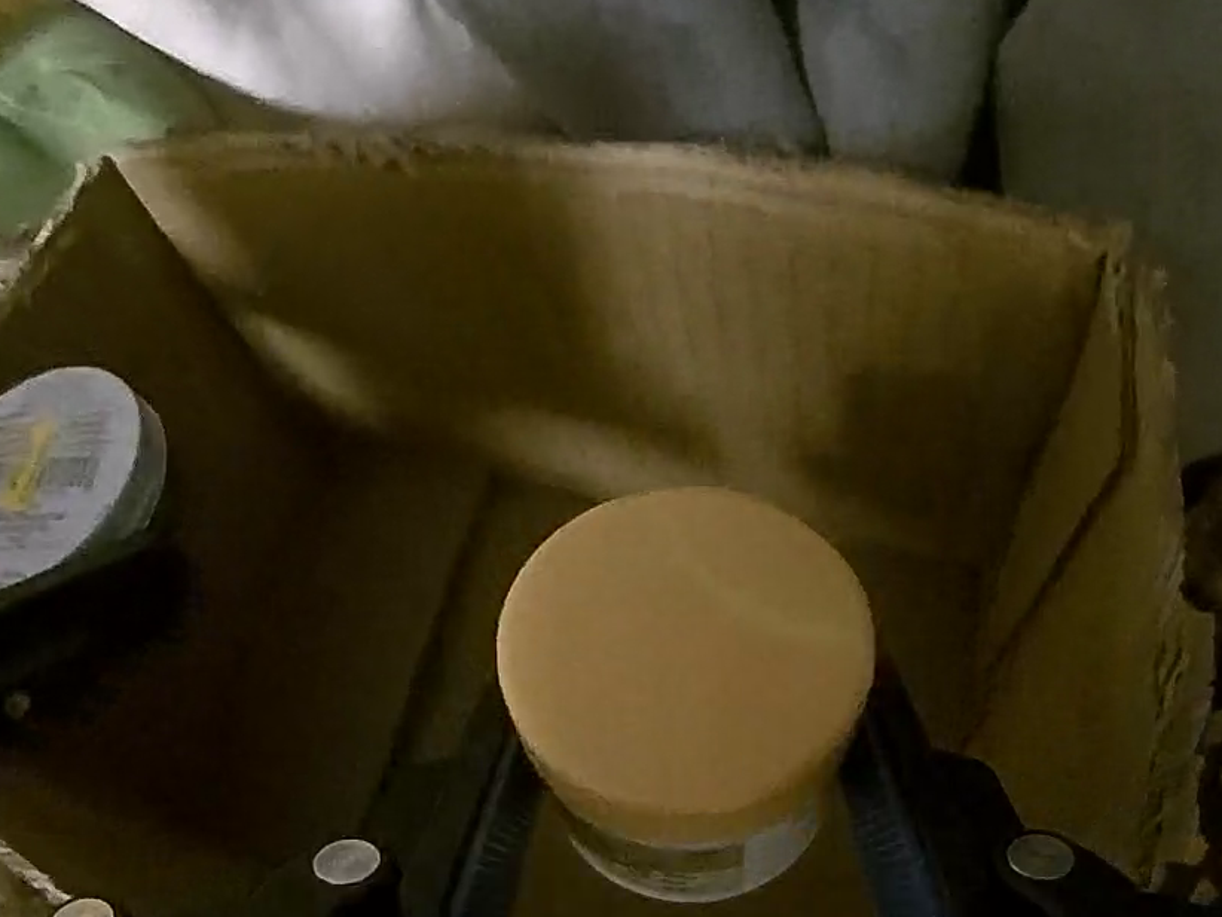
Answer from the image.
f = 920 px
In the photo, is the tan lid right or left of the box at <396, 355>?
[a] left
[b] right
b
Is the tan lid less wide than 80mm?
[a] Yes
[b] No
a
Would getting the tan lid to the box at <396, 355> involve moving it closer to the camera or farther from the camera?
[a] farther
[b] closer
a
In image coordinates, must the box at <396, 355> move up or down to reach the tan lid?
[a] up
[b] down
b
